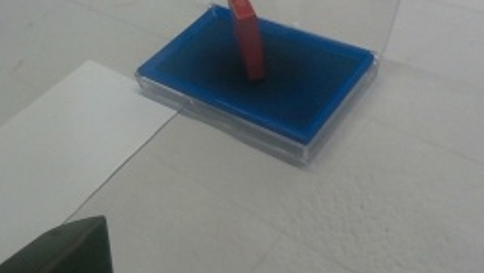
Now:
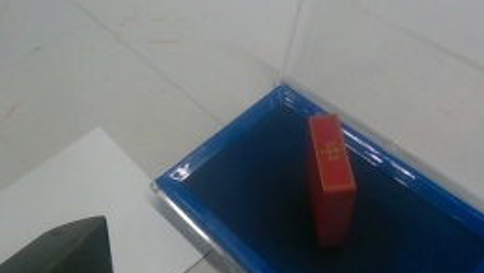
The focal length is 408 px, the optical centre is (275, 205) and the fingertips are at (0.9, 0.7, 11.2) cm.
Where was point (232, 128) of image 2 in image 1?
[185, 33]
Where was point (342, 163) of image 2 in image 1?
[247, 6]
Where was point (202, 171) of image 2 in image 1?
[169, 59]
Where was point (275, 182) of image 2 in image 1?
[218, 56]
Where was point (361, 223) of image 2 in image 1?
[275, 66]
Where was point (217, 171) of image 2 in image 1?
[179, 58]
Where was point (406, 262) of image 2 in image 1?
[305, 78]
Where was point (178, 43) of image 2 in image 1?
[136, 4]
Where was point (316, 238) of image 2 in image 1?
[247, 74]
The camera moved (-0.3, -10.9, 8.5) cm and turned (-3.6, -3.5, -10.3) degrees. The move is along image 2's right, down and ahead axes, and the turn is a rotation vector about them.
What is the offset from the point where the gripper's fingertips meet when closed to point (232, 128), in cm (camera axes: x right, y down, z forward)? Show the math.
Same point in image 1: (185, 33)
Lens distortion: small
Corrected for the turn = (185, 33) rotated by (3.6, 3.5, 10.3) degrees = (243, -8)
Parallax in y = -8 - 128 = -136 px
Pixels from centre = -8 - 205 = -213 px
Depth = (focal length · move down - pixels from centre · move ahead) / parallax = (408 · (-10.9) - (-213) · 8.5) / (-136) = (-4447.2 - (-1810.5)) / (-136) = -2636.7 / (-136) = 19.4 cm
Right of the camera = (x - centre x) · depth / focal length = (232 - 275) · 19.4 / 408 = -2.0 cm
Down from the camera = (y - centre y) · depth / focal length = (128 - 205) · 19.4 / 408 = -3.7 cm
From the fingertips = (right, down, depth) - fingertips = (-2.0, -3.7, 19.4) - (0.9, 0.7, 11.2) = (-2.9, -4.4, 8.2) cm
If I closed now, would that point be between the fingertips? no
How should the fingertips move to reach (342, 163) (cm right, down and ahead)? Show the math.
Same point in image 1: (247, 6)
Lens distortion: small
Corrected for the turn = (247, 6) rotated by (3.6, 3.5, 10.3) degrees = (311, -26)
Parallax in y = -26 - 163 = -189 px
Pixels from centre = -26 - 205 = -231 px
Depth = (focal length · move down - pixels from centre · move ahead) / parallax = (408 · (-10.9) - (-231) · 8.5) / (-189) = (-4447.2 - (-1963.5)) / (-189) = -2483.7 / (-189) = 13.1 cm
Right of the camera = (x - centre x) · depth / focal length = (342 - 275) · 13.1 / 408 = 2.2 cm
Down from the camera = (y - centre y) · depth / focal length = (163 - 205) · 13.1 / 408 = -1.3 cm
From the fingertips = (right, down, depth) - fingertips = (2.2, -1.3, 13.1) - (0.9, 0.7, 11.2) = (1.3, -2.0, 1.9) cm
If I closed now, would that point be between the fingertips? no
